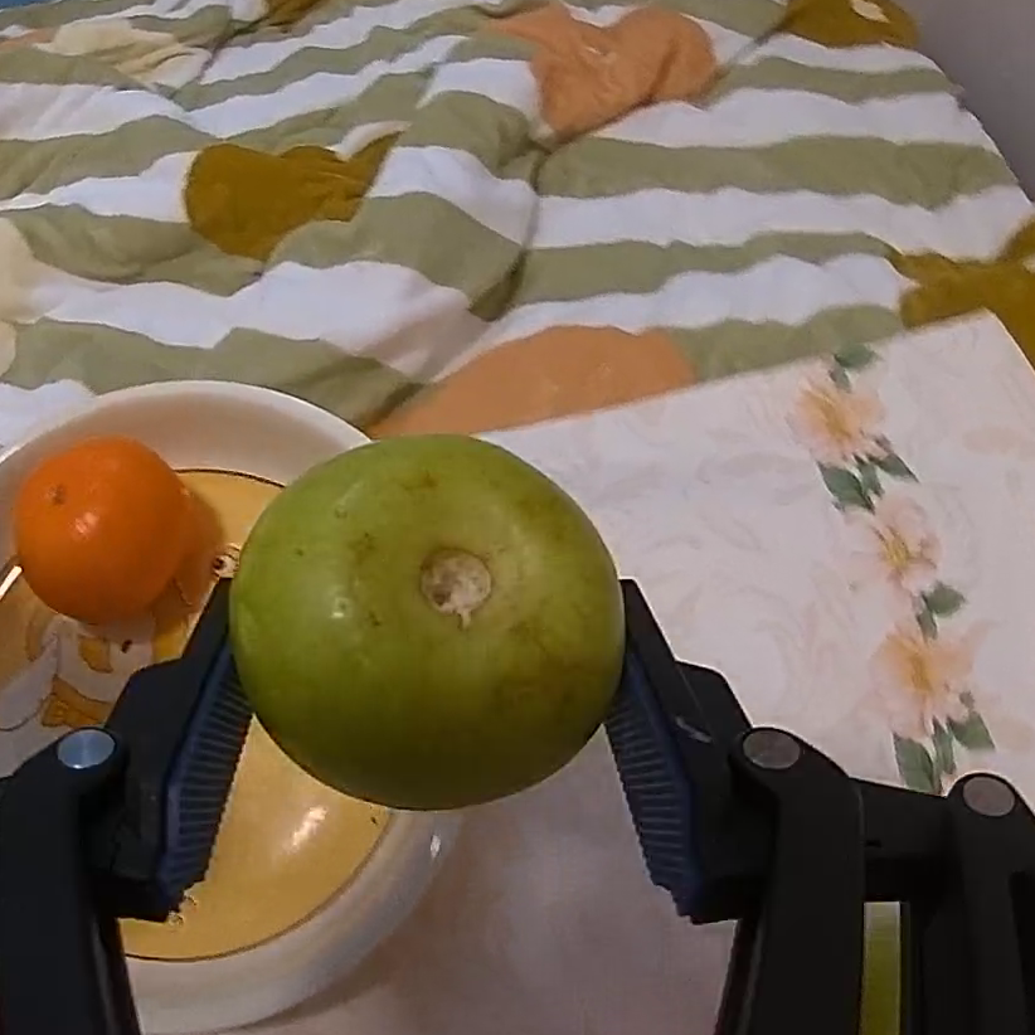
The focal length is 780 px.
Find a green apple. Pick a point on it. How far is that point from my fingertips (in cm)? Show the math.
Where the fingertips would meet: pixel (429, 618), depth ≈ 12.9 cm
Green apple: pixel (428, 617), depth ≈ 8.3 cm
Forward = object depth − fingertip depth = 8.3 − 12.9 = -4.6 cm
Right of the fingertips ≈ 0.0 cm
Down from the fingertips ≈ -1.3 cm
Distance = √(forward² + right² + down²) = √((-4.6)² + 0.0² + (-1.3)²) = 4.8 cm
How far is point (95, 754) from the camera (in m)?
0.069
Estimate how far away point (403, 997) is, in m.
0.161
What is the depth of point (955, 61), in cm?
78.8
